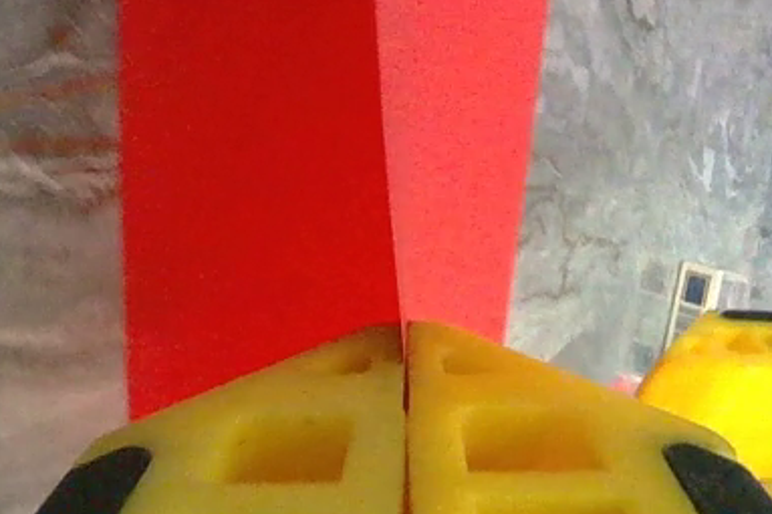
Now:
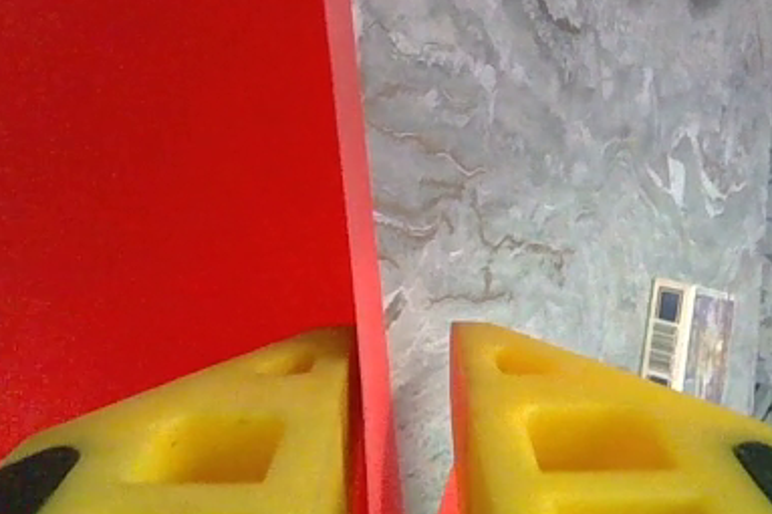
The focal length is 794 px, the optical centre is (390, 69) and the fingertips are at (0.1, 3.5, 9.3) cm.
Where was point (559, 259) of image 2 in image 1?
[617, 251]
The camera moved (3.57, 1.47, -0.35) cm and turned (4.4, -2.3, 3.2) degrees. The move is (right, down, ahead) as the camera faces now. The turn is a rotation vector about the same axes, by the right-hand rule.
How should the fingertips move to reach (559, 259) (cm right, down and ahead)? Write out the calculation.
Match in image 1: (617, 251)
Lens distortion: small
Without the rotation = (617, 251) rotated by (-4.4, 2.3, -3.2) degrees = (669, 305)
Shift in x = 669 − 559 = 110 px
Pixels from centre = 669 − 390 = 279 px
Depth = (focal length × move right − pixels from centre × move ahead) ÷ shift = (794 × 3.57 − 279 × (-0.35)) ÷ 110 = (2834.58 − (-97.65)) ÷ 110 = 2932.23 ÷ 110 = 26.7 cm
Right of the camera = (x − centre x) × depth ÷ focal length = (559 − 390) × 26.7 ÷ 794 = 5.7 cm
Down from the camera = (y − centre y) × depth ÷ focal length = (259 − 69) × 26.7 ÷ 794 = 6.4 cm
From the fingertips = (right, down, depth) − fingertips = (5.7, 6.4, 26.7) − (0.1, 3.5, 9.3) = (5.6, 2.9, 17.4) cm
Between the fingers? no
